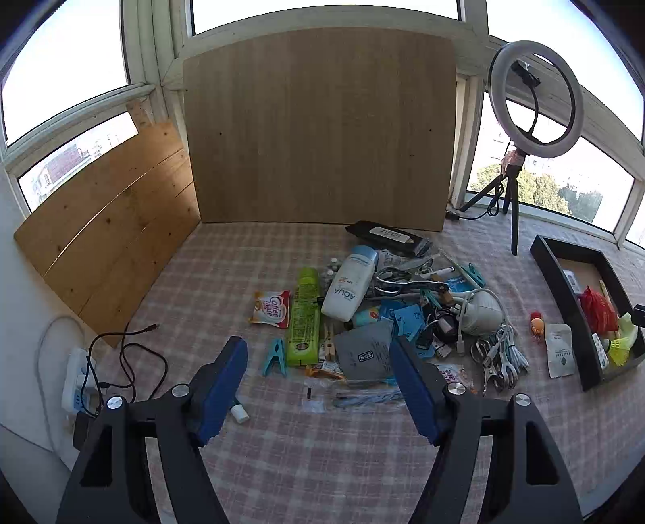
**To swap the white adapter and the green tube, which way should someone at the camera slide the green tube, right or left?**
right

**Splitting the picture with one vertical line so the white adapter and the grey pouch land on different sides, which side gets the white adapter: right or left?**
right

